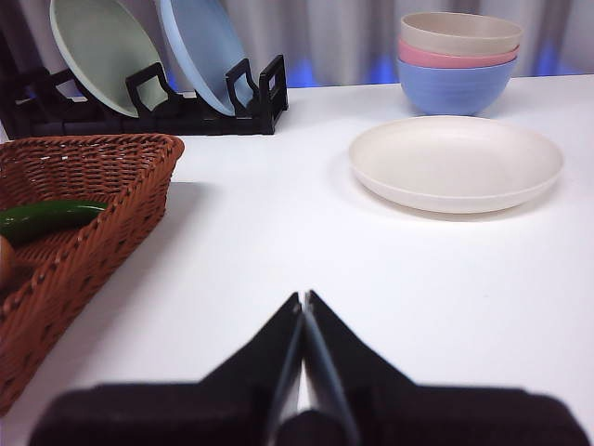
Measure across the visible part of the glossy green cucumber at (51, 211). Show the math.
Physical size ≈ 2.6 cm
Opposite edges: (48, 201), (57, 231)
Apparent size = √((57 - 48)² + (231 - 201)²) = 31 px
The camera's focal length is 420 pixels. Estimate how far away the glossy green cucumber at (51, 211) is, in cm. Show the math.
Distance = focal length × physical size / apparent size = 420 × 2.6 / 31 = 35.2 cm
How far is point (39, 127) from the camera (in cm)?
61.9
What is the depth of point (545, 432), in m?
0.054
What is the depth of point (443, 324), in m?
0.265
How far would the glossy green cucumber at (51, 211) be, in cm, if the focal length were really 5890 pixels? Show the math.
Distance = focal length × physical size / apparent size = 5890 × 2.6 / 31 = 494.0 cm
